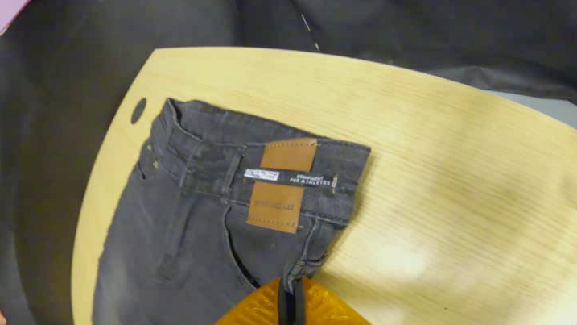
Prompt: Of point (x=241, y=207) and the light wooden table at (x=458, y=182), which has the smaller depth?
1) point (x=241, y=207)
2) the light wooden table at (x=458, y=182)
Response: 2) the light wooden table at (x=458, y=182)

Prompt: How far into the scene is point (x=285, y=122), counting from the camera?
1) 13.5 inches
2) 4.8 inches
3) 2.9 inches
4) 8.1 inches
Response: 4) 8.1 inches

Prompt: the depth at point (x=209, y=85)?
1) 6.3 inches
2) 20.6 inches
3) 37.2 inches
4) 11.4 inches
Response: 4) 11.4 inches

